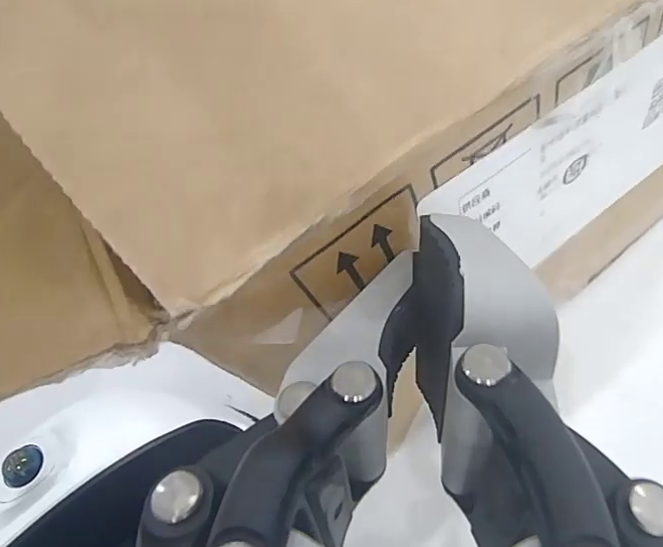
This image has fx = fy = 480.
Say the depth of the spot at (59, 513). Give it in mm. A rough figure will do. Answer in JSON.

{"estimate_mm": 575}

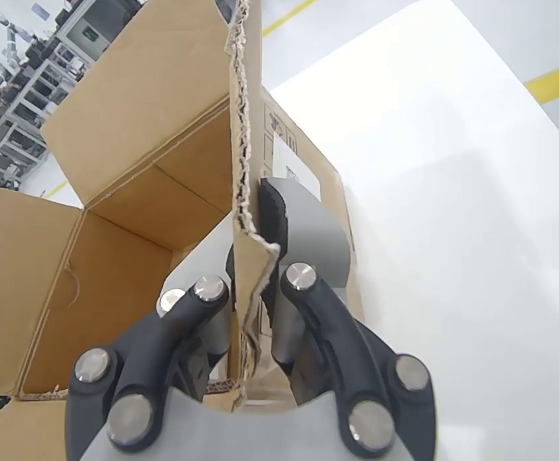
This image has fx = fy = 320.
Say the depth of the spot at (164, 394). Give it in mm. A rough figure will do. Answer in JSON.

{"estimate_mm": 64}

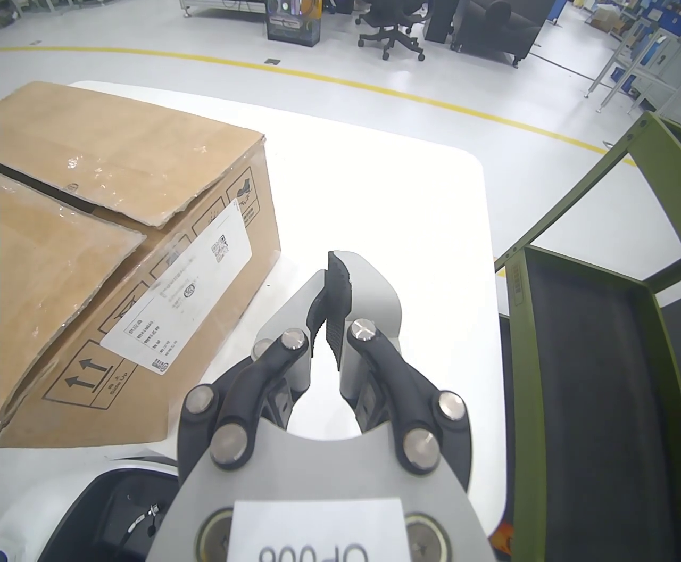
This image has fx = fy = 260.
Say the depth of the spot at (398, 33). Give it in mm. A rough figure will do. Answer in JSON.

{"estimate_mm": 2287}

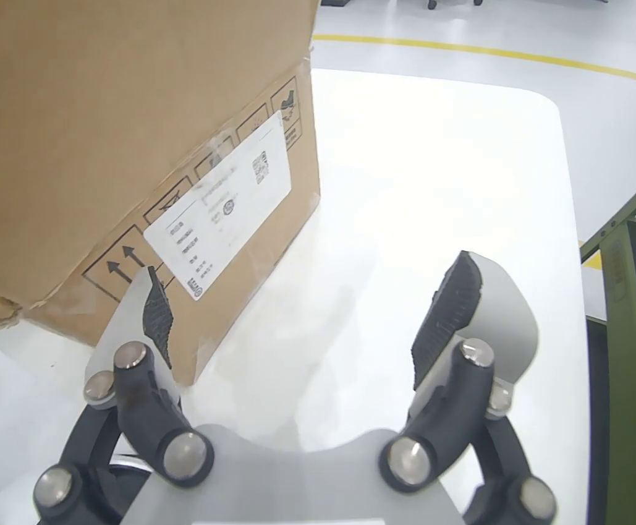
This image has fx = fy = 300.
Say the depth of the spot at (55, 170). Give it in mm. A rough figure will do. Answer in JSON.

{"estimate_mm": 98}

